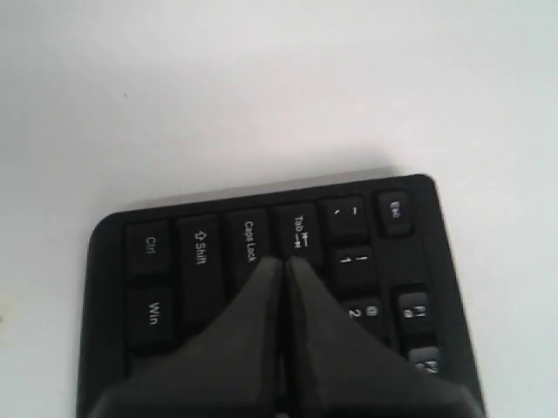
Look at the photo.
The key @ column 198, row 232 is how far from the camera? (in mm) Return JSON.
=> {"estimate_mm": 164}
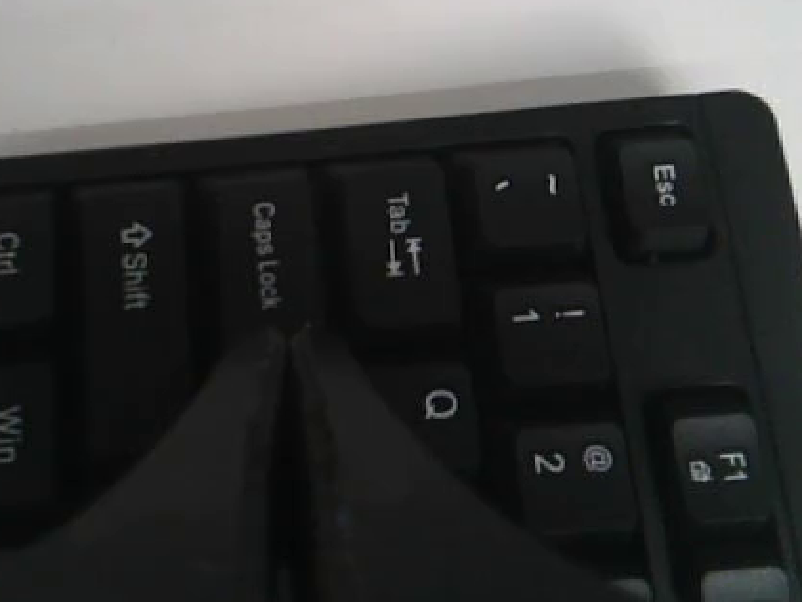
The key @ column 398, row 249 is how far from the camera? (in mm) Return JSON.
=> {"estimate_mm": 134}
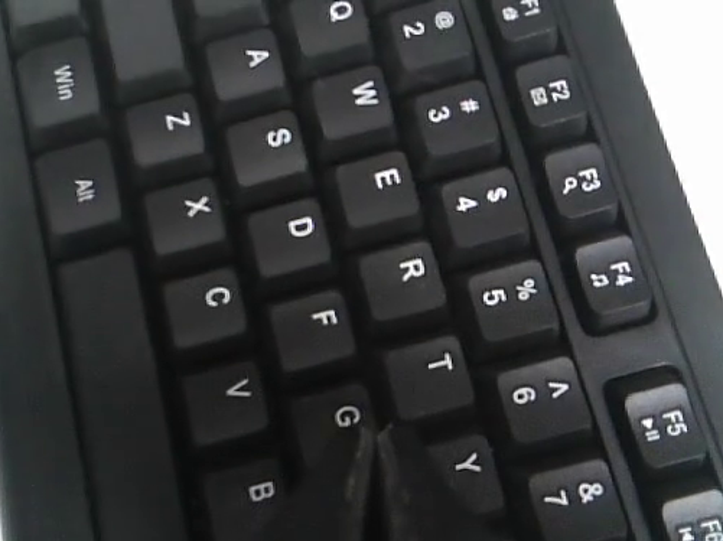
The key @ column 57, row 78 is how far from the camera? (in mm) Return JSON.
=> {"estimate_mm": 149}
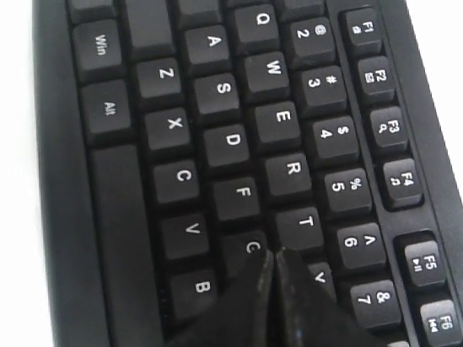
The keyboard @ column 214, row 132 is how far from the camera? (in mm) Return JSON.
=> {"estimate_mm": 145}
